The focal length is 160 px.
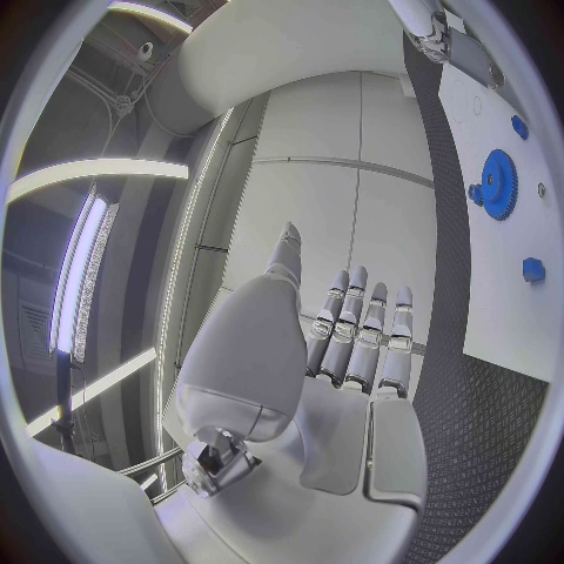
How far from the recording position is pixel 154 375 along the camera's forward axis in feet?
4.60

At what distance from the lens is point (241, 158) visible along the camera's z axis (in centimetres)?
186.7

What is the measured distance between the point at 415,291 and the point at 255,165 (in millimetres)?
1315

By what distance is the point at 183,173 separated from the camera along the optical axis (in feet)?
4.01

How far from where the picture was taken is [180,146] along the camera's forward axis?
1.55 meters

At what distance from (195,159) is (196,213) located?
1.782 feet

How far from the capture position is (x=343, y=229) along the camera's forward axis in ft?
2.77

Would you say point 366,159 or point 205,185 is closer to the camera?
point 366,159

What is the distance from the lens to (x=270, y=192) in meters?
1.07

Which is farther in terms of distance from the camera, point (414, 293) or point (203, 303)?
point (203, 303)

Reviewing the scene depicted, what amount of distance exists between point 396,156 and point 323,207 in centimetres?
55.5

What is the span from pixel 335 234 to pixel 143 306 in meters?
2.04

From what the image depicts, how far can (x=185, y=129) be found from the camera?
4.762 ft

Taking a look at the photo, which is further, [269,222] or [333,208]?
[269,222]

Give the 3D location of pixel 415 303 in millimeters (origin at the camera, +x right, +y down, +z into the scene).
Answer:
(665, 78, 652)

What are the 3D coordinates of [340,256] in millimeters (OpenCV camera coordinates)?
(306, -122, 842)

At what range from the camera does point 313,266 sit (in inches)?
35.48

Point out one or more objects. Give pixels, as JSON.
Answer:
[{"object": "toothed blue gear", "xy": [498, 183]}]
